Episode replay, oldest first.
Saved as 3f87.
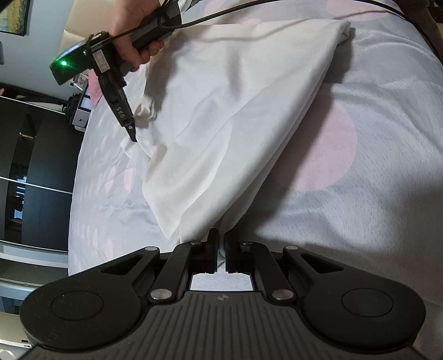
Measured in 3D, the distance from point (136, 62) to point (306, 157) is 26 centimeters.
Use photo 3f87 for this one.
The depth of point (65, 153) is 185 centimeters.
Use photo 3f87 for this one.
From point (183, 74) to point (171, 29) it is 9 centimeters.
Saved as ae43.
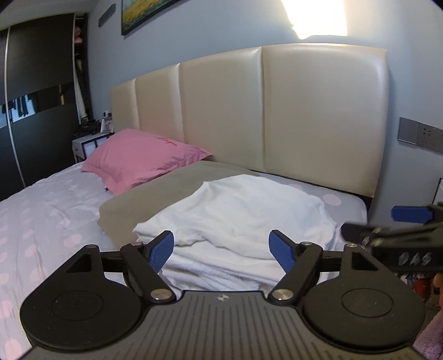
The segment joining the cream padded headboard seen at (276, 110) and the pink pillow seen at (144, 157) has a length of 60 centimeters.
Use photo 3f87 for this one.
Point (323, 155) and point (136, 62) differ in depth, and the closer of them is point (323, 155).
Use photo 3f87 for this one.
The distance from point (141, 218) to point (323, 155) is 24 centimeters.
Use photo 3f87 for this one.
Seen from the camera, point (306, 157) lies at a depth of 13 centimeters.
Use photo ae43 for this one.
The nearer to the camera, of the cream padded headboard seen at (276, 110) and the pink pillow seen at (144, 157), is the cream padded headboard.
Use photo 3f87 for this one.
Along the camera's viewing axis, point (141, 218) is 27 centimeters out.
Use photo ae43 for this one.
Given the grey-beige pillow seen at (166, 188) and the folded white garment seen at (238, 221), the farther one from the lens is the grey-beige pillow.
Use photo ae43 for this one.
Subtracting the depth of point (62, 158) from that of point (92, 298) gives -176 centimeters.
